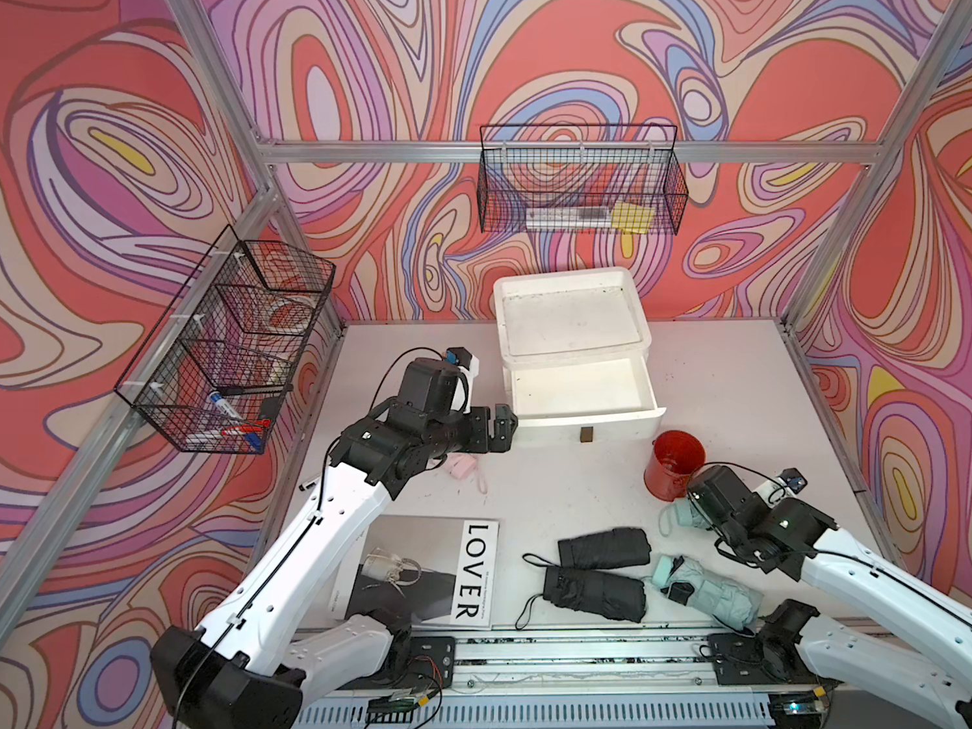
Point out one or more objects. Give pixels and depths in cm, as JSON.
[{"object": "yellow sponge in basket", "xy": [626, 215], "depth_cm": 92.6}, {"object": "LOVER magazine", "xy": [439, 570], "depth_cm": 80.6}, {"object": "clear box in basket", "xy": [573, 217], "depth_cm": 82.8}]
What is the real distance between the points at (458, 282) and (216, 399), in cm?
59.3
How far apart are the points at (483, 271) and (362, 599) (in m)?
0.733
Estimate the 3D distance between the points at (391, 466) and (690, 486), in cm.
40.3
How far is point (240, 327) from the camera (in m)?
0.826
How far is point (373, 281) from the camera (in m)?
1.165
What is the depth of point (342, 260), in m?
1.120
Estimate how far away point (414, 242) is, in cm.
109.1
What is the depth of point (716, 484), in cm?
61.9
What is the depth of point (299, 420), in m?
1.088
